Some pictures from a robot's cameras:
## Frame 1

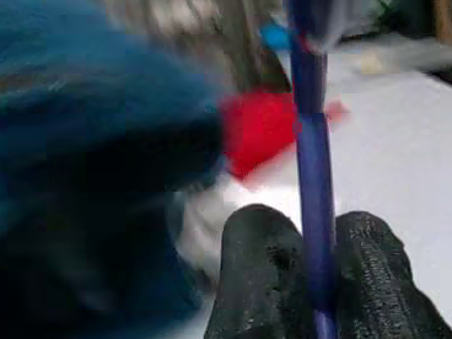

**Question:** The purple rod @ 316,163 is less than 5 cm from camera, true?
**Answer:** no

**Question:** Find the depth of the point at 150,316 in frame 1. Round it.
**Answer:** 31 cm or so.

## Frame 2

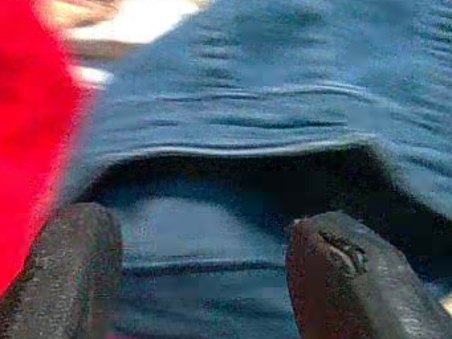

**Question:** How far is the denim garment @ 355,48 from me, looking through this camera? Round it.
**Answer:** Somewhere near 20 cm.

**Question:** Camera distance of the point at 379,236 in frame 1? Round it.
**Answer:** The depth is 8 cm.

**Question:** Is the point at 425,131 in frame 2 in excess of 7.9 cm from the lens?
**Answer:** yes

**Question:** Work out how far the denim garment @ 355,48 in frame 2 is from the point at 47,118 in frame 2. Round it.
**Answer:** My estimate is 13 cm.

